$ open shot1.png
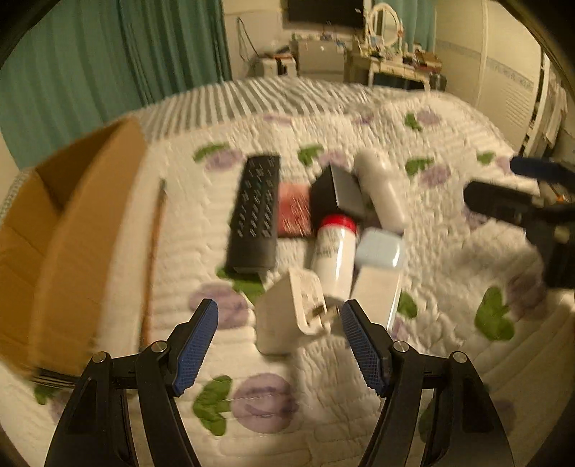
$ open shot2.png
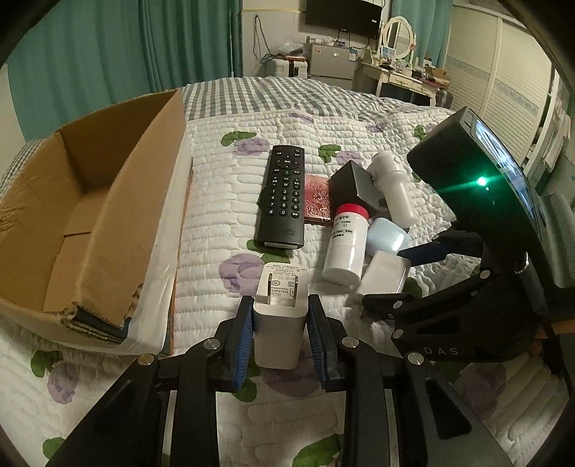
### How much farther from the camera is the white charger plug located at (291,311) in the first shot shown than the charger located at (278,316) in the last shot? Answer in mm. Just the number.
31

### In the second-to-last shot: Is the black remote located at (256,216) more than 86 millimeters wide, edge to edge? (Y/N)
N

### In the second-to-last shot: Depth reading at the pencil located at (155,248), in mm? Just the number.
195

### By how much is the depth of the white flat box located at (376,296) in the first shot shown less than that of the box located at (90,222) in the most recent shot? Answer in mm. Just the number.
36

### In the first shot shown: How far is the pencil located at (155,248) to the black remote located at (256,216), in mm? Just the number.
106

